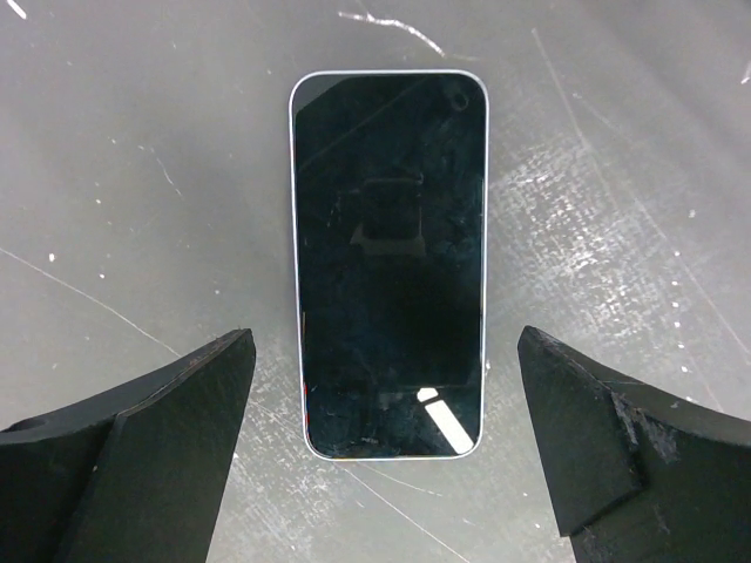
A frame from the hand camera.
end effector to the phone at pixel [390, 233] axial: 4.2 cm
the phone at pixel [390, 233] lateral offset: right 0.2 cm
